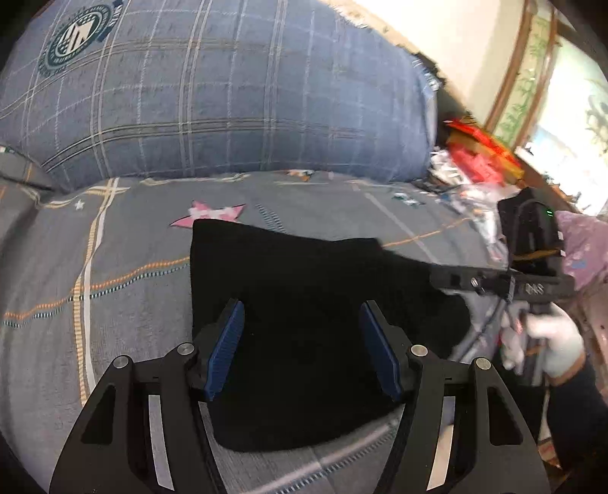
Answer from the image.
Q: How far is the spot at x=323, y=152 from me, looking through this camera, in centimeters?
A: 49.2 centimeters
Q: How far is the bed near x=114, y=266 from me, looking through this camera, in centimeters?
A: 17.4 centimeters
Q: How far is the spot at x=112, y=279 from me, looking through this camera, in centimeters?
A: 16.4 centimeters
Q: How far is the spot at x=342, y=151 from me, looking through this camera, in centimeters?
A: 51.4 centimeters
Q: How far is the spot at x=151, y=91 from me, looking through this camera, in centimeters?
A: 24.8 centimeters
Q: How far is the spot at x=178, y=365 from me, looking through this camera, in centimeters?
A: 6.3 centimeters
